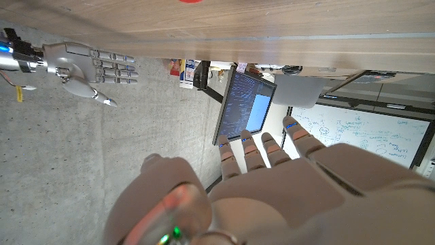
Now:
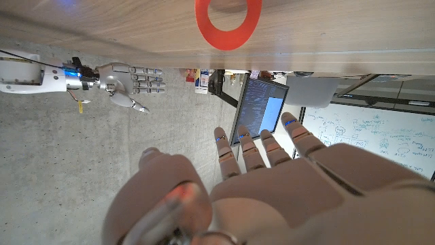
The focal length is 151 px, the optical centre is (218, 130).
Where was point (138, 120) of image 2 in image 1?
[115, 114]
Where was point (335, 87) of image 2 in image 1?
[321, 88]
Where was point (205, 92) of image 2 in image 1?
[190, 86]
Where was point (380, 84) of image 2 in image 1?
[363, 85]
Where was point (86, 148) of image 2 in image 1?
[48, 144]
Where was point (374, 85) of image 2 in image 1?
[356, 87]
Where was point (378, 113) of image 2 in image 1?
[360, 115]
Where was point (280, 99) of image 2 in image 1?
[267, 97]
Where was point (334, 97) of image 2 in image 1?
[319, 98]
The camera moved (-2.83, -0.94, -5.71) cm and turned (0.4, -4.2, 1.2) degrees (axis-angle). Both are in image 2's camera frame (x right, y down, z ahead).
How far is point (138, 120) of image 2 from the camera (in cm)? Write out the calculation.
Same point in image 1: (115, 114)
Lens distortion: small
With the camera's turn undone = (115, 114) rotated by (-0.4, 4.2, -1.2) degrees = (130, 118)
Disparity in x = 130 − 138 = -8 px, too small to triangulate
Depth by eye ≈ 106.7 cm
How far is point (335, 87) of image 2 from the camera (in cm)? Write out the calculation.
Same point in image 1: (321, 88)
Lens distortion: small
With the camera's turn undone = (321, 88) rotated by (-0.4, 4.2, -1.2) degrees = (337, 84)
Disparity in y = 84 − 87 = -3 px, too small to triangulate
Depth by eye ≈ 145.6 cm
